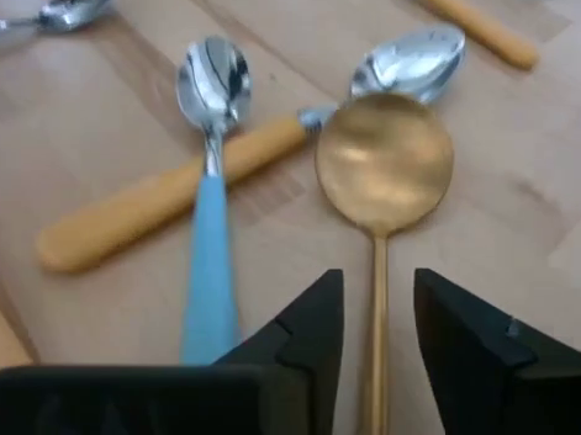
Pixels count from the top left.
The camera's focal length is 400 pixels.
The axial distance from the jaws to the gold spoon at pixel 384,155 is five centimetres.
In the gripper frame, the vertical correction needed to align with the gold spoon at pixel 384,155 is two centimetres up.
